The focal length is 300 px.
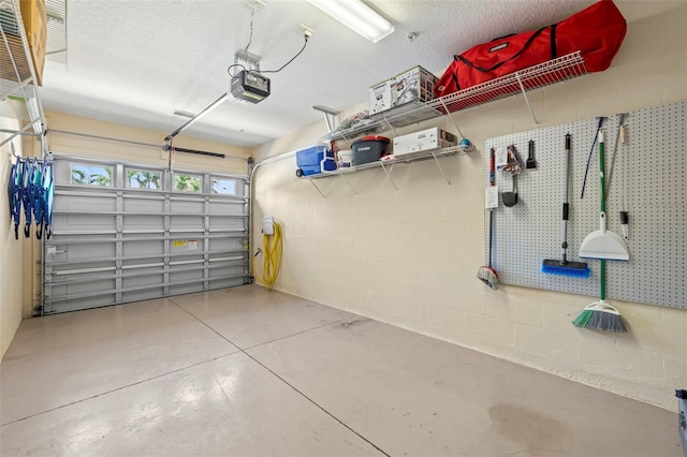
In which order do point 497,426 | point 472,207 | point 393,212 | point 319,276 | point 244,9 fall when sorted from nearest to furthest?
point 497,426
point 244,9
point 472,207
point 393,212
point 319,276

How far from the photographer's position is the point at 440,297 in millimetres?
2916

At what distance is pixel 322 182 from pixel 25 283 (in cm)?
395

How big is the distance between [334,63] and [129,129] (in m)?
3.66

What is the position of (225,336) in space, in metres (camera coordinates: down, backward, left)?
(1.10, -3.05, 1.20)

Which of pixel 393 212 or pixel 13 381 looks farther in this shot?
pixel 393 212

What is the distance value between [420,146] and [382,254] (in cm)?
133

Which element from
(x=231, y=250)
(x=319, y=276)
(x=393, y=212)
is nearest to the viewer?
(x=393, y=212)

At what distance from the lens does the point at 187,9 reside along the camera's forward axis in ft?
6.96

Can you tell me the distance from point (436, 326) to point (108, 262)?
15.0ft

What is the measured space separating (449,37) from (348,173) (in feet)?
6.05

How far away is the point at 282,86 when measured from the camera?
327 centimetres

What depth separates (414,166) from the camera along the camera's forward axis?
314cm

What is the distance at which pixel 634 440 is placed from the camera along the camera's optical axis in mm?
1577

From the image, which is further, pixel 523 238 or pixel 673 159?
pixel 523 238

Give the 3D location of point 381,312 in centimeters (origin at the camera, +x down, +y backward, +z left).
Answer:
(98, -348, -44)

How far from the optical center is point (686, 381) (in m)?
1.77

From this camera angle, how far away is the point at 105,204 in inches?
170

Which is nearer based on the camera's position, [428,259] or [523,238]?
[523,238]

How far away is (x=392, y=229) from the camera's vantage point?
336 centimetres

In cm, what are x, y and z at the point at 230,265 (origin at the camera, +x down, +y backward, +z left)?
(69, -556, 211)

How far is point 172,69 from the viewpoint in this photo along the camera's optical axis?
2916 mm

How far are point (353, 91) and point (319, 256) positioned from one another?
2.24 meters
